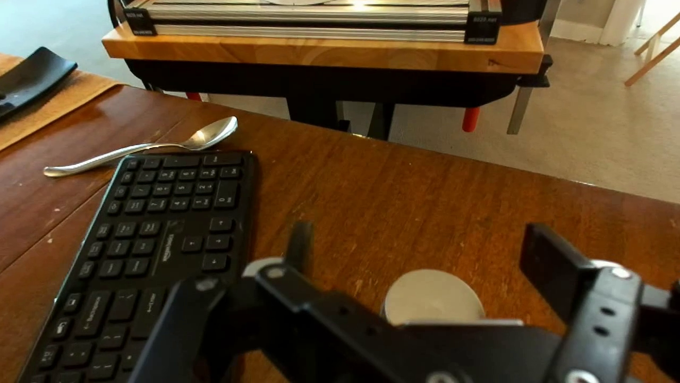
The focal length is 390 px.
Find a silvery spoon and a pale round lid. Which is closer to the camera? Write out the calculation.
Silvery spoon: at (208, 135), depth ≈ 42.2 cm
Pale round lid: at (433, 298), depth ≈ 17.1 cm
Depths: 17.1 < 42.2
Answer: pale round lid
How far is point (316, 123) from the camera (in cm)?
62.4
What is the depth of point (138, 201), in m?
0.343
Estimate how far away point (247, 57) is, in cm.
54.0
